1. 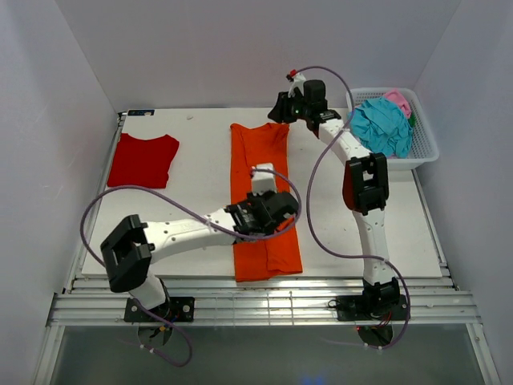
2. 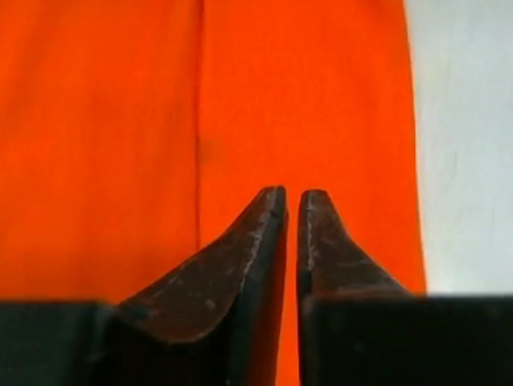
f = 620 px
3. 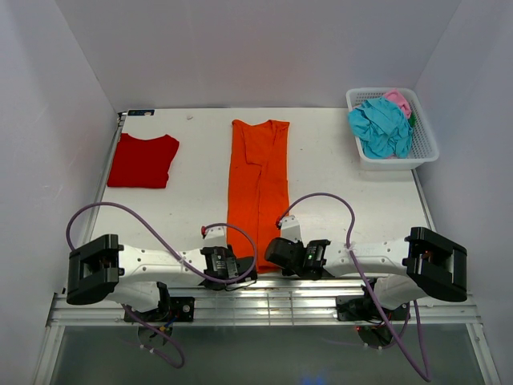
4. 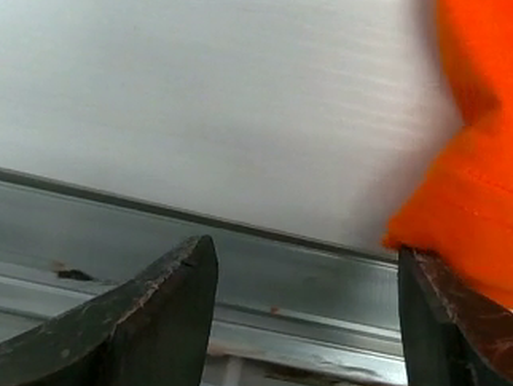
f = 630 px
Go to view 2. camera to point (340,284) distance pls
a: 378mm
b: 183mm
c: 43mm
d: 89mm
d
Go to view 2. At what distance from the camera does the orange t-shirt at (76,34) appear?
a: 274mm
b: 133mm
a
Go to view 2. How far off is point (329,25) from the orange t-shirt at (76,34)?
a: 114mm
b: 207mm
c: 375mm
a
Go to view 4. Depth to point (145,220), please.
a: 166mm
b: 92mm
a
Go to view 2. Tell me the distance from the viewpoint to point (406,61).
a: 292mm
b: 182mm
a
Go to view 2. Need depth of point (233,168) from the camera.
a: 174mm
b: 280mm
b
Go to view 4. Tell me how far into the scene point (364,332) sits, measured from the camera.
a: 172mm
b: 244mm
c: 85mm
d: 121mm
a
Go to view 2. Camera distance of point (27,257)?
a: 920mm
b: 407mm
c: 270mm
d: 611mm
c
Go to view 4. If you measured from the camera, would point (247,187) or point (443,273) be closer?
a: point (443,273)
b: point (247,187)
a
